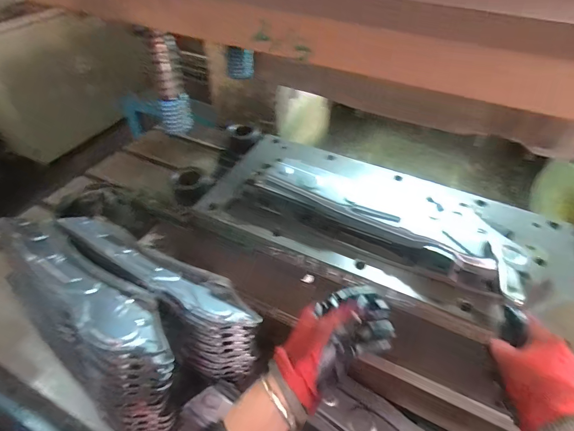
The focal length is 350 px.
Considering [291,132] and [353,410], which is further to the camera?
[291,132]

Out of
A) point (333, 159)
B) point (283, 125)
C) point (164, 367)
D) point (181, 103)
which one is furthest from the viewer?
point (283, 125)

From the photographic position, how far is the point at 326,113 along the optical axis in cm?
147.9

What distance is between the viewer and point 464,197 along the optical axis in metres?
0.679

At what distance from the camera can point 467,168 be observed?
4.862 feet

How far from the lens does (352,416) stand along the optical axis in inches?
21.56

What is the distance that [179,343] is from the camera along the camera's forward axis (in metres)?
0.593

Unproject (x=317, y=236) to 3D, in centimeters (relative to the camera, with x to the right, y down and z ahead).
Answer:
(5.1, 3.6, 58.5)

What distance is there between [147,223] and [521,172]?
136.8 cm

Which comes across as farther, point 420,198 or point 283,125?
point 283,125

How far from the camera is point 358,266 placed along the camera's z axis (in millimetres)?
562

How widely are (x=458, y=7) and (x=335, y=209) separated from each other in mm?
345

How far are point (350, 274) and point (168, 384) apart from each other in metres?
0.309

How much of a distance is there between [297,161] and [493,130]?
1.211ft

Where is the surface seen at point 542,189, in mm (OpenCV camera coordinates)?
(926, -96, 1259)

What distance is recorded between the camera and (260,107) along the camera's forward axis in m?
1.105

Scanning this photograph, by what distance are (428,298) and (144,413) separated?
438 mm

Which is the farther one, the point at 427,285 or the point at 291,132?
the point at 291,132

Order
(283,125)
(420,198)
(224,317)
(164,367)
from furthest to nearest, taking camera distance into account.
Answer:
1. (283,125)
2. (420,198)
3. (224,317)
4. (164,367)

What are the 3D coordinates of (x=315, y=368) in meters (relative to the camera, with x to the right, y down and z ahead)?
(0.029, 0.154, 0.350)

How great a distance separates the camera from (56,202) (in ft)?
2.973

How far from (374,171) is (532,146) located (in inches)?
13.29

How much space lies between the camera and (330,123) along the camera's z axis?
1.531 metres
